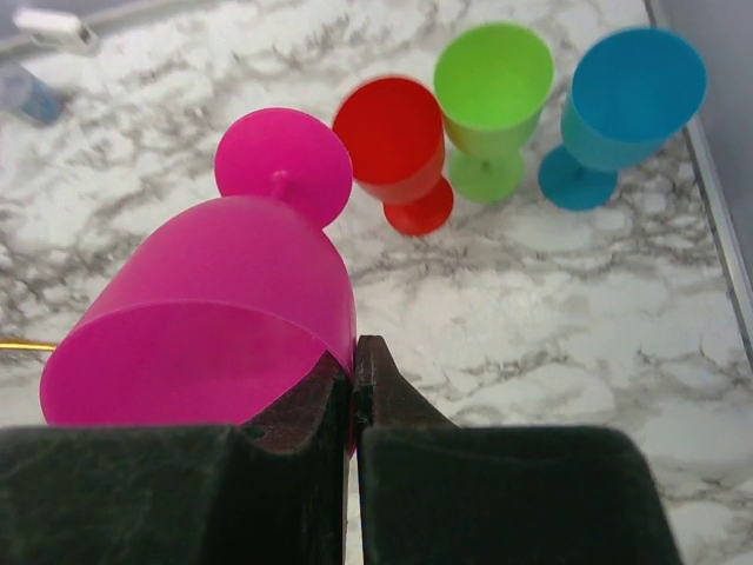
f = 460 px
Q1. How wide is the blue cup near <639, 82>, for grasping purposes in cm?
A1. Approximately 7.4 centimeters.

